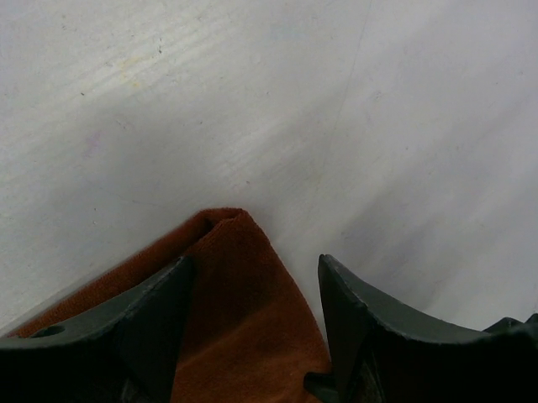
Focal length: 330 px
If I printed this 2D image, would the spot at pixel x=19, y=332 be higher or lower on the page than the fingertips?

lower

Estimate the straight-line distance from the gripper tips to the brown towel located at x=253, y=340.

0.054 metres

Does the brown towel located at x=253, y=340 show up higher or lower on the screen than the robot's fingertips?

lower

